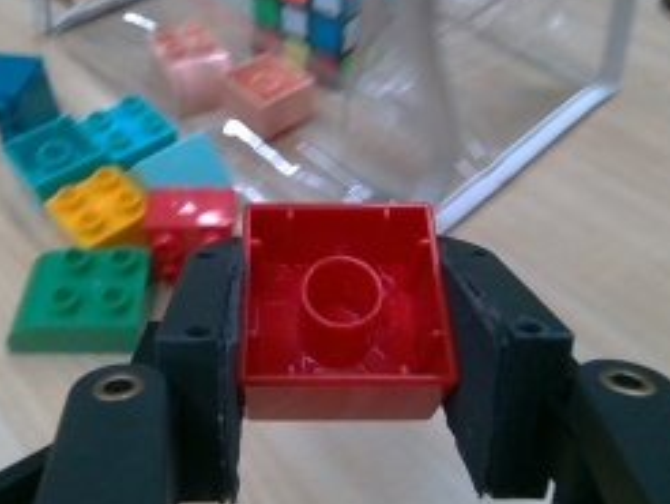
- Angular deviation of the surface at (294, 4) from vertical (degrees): 1
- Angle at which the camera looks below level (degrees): 51
